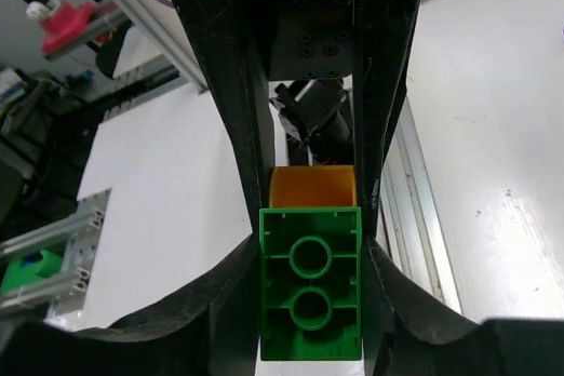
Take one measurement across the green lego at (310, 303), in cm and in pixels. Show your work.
True size: about 4.7 cm
Edge pixels: (310, 207), (310, 360)
Size in pixels = 360 - 207 = 153 px
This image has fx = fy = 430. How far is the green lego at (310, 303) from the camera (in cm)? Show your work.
Distance = focal length * true size / size in pixels = 430 * 4.7 / 153 = 13.2 cm
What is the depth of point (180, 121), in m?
0.834
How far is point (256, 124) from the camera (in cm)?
14.3
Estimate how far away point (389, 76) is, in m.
0.136
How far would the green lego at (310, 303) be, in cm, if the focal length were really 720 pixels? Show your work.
Distance = focal length * true size / size in pixels = 720 * 4.7 / 153 = 22.1 cm
